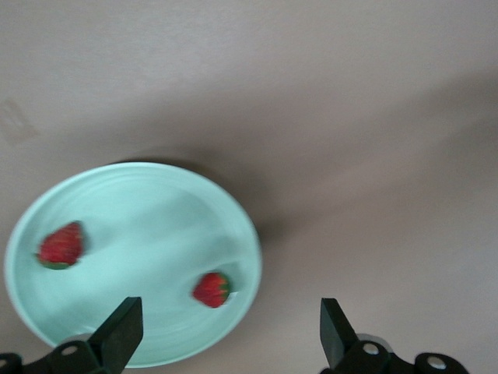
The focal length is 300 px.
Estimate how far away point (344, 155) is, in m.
0.285
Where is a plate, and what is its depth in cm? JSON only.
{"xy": [148, 227], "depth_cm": 26.1}
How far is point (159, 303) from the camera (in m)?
0.286
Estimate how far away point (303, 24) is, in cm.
24.1
